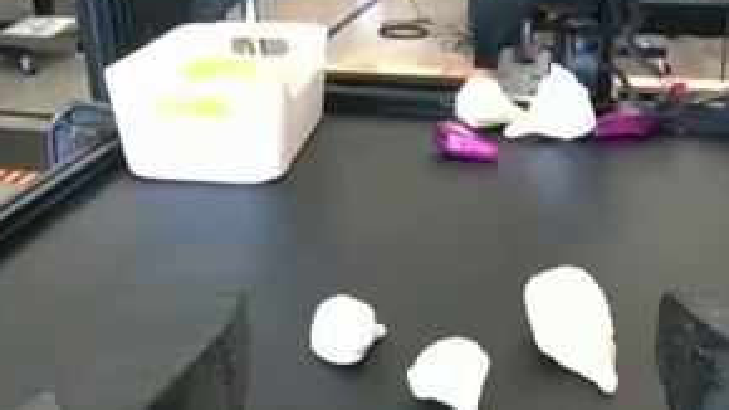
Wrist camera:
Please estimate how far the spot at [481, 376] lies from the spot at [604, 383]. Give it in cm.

approximately 6.6 cm

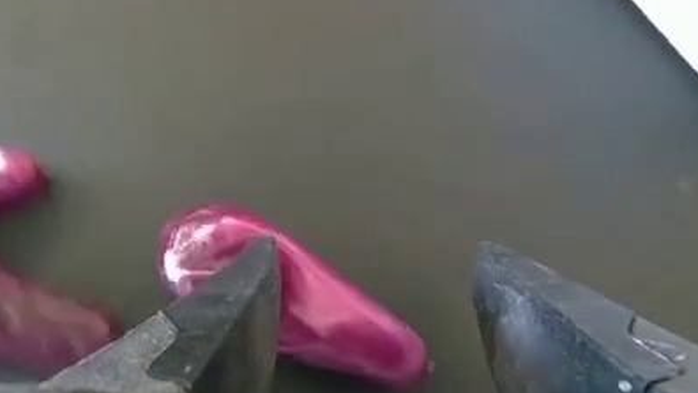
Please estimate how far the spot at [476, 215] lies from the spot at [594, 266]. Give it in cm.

approximately 3.0 cm

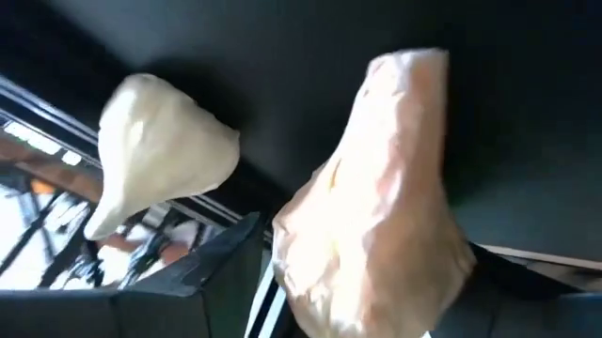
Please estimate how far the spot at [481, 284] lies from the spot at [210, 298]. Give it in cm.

approximately 5.6 cm

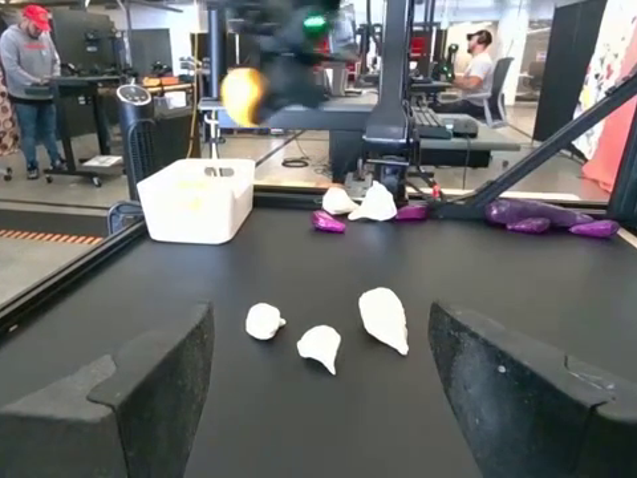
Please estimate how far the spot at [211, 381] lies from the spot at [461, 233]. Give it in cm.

approximately 45.9 cm

